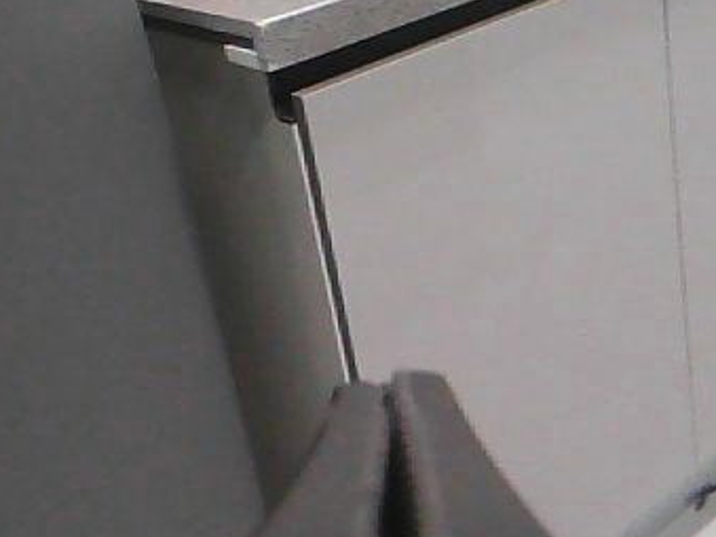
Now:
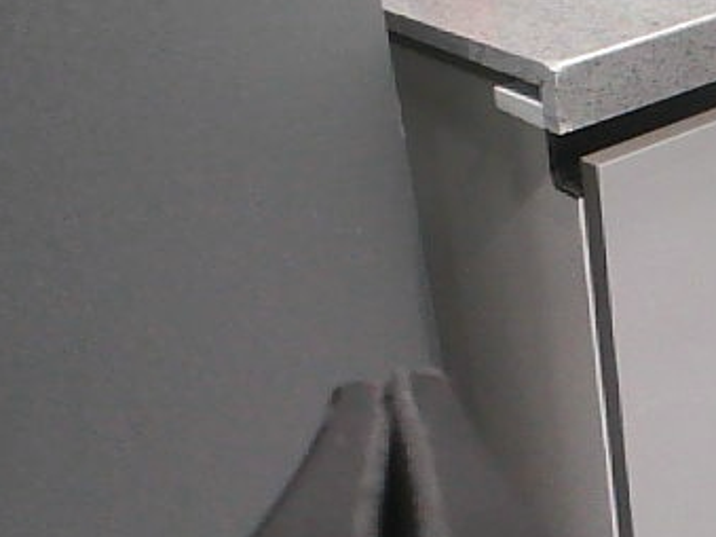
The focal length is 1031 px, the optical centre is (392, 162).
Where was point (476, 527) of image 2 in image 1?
on the gripper
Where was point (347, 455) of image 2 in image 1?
on the gripper
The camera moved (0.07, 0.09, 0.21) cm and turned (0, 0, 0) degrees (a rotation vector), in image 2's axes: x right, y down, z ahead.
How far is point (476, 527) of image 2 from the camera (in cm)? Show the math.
Match in image 1: it moves with the camera, so can't triangulate
Depth by eye ~ 8.1 cm
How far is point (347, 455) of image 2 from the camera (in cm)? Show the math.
Match in image 1: it moves with the camera, so can't triangulate
Depth by eye ~ 9.3 cm
